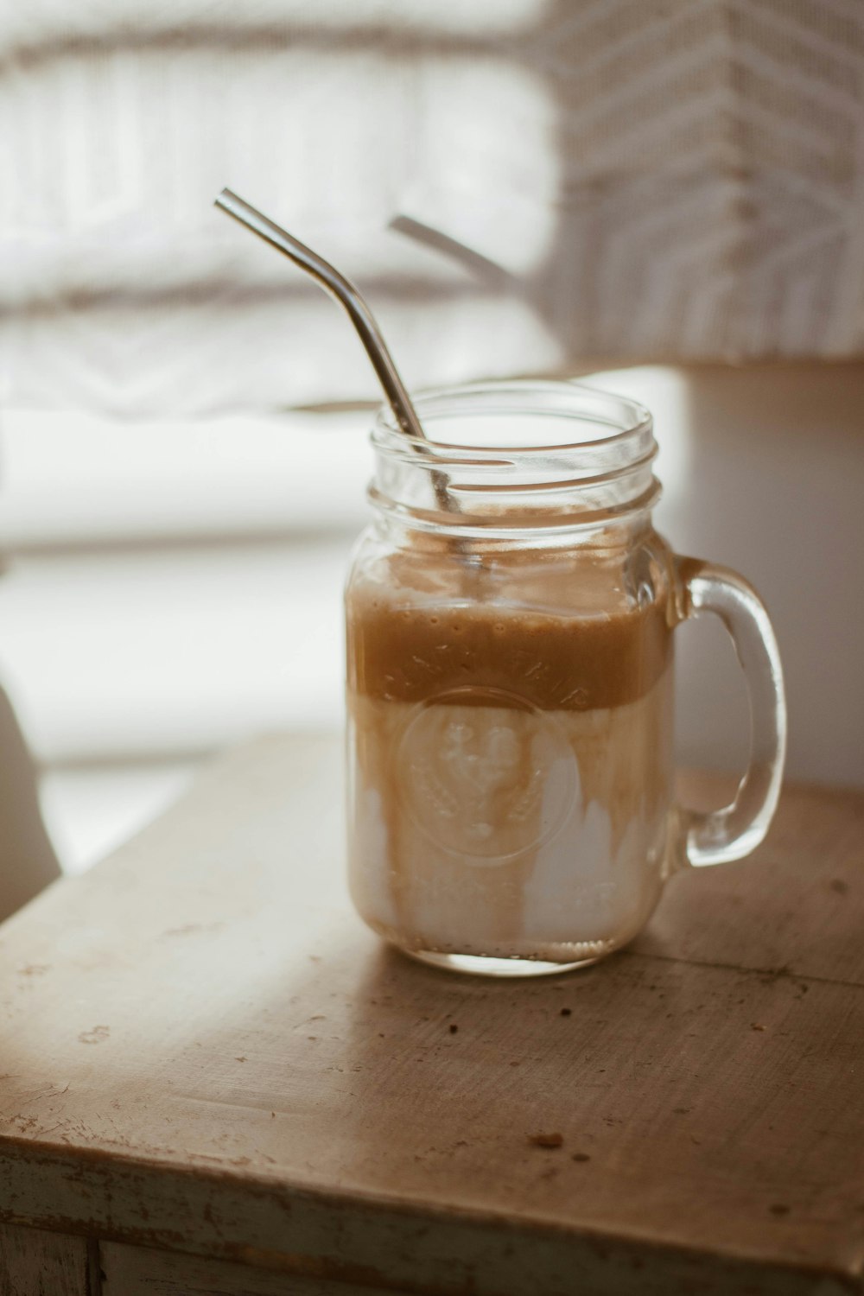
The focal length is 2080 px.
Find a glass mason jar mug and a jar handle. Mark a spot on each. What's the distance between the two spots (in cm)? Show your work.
Glass mason jar mug: at (532, 683), depth: about 46.9 cm
Jar handle: at (763, 713), depth: about 51.0 cm
Gap across the image: about 5.9 cm
Depth gap = 51.0 - 46.9 = 4.1 cm
Total distance = sqrt(gap across the image^2 + depth gap^2) = sqrt(5.9^2 + 4.1^2) = 7.2 cm
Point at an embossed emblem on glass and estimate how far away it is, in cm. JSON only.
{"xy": [485, 774], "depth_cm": 47.5}
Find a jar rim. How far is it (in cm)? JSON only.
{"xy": [511, 397], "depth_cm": 54.6}
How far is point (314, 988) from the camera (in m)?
0.500
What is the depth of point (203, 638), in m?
0.690
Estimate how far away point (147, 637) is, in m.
0.690
